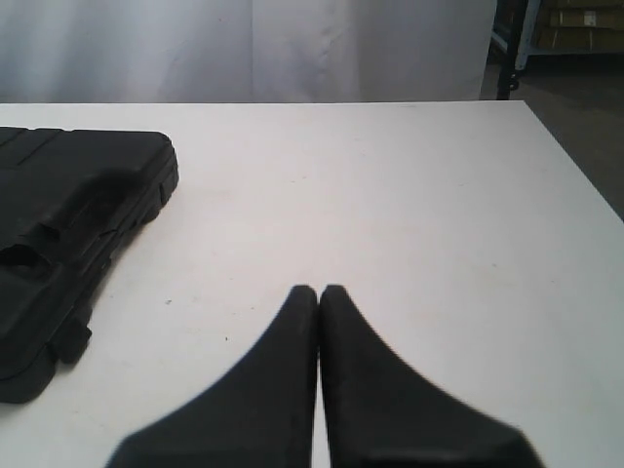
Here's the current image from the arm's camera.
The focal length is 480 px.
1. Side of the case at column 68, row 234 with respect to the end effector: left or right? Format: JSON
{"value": "left"}
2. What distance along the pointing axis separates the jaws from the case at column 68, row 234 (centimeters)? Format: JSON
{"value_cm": 24.6}
